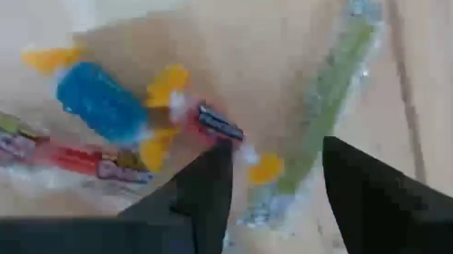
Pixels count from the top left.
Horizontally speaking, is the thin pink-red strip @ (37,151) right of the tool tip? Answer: no
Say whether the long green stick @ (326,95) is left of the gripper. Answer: no
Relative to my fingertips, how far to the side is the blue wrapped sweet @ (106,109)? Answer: The left/right displacement of the blue wrapped sweet @ (106,109) relative to the tool tip is 5.1 cm to the left.
